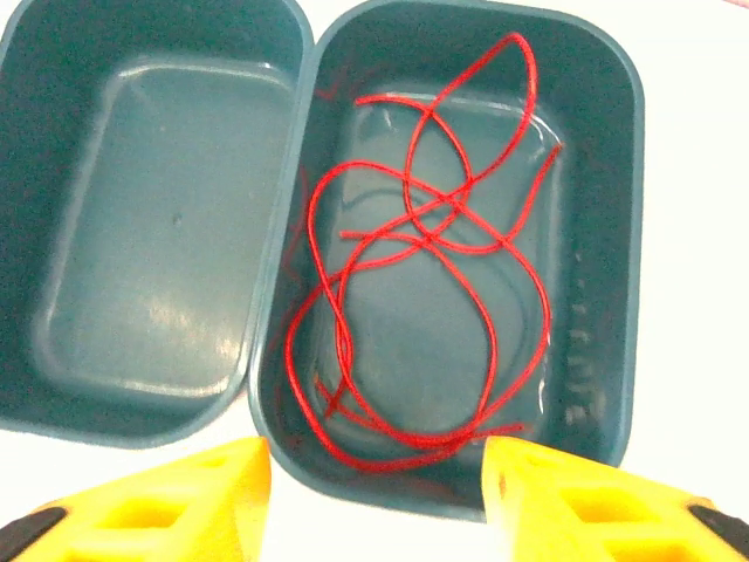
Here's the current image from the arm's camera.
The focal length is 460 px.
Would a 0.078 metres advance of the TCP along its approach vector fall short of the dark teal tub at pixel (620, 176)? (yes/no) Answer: Yes.
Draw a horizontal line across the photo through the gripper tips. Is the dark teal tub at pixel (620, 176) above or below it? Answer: The dark teal tub at pixel (620, 176) appears above the gripper tips in the photo.
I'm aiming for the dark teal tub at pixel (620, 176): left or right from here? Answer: For the dark teal tub at pixel (620, 176), it's right.
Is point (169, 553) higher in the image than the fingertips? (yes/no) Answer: No.
